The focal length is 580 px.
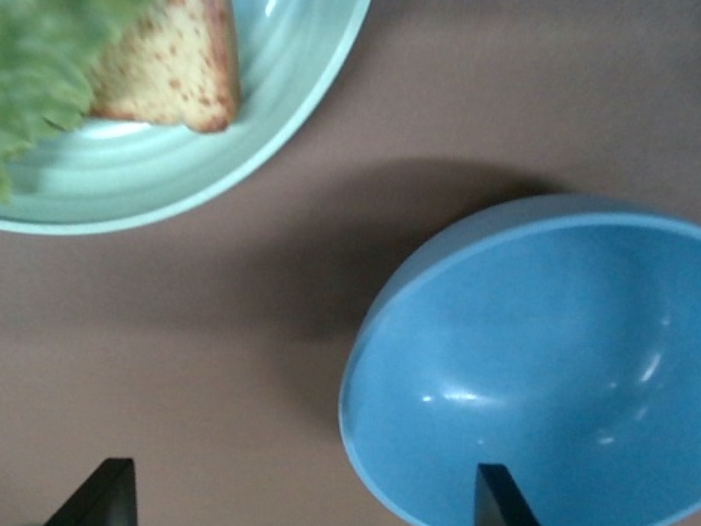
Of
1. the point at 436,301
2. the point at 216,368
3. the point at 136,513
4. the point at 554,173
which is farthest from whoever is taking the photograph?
the point at 216,368

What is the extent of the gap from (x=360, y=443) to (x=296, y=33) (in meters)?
0.13

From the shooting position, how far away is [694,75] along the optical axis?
18.0 cm

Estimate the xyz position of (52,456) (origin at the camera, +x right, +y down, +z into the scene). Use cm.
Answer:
(-13.8, 8.9, 26.1)

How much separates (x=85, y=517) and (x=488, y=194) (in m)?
0.15

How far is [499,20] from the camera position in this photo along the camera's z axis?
0.17 metres

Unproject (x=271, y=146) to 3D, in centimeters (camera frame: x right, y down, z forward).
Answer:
(-2.2, -3.2, 16.1)

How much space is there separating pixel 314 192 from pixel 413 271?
2.11 inches

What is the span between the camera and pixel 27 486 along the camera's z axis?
0.27 metres

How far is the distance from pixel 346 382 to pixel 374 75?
0.09 metres

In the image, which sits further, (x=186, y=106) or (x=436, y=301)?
(x=436, y=301)

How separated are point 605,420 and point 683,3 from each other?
0.15 meters

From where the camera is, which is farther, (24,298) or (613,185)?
(24,298)

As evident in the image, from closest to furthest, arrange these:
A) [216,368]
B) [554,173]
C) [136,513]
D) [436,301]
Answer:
[136,513]
[554,173]
[436,301]
[216,368]

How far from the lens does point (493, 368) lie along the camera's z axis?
0.23m

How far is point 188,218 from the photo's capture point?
203mm

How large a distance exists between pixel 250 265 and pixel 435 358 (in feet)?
0.26

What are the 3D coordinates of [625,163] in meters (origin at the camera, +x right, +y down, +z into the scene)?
(0.092, -0.033, 0.194)

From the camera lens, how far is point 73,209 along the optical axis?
17.8cm

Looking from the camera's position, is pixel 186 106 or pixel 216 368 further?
pixel 216 368

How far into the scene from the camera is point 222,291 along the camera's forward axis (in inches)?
8.56

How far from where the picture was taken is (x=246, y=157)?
0.540ft

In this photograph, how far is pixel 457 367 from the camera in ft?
0.75
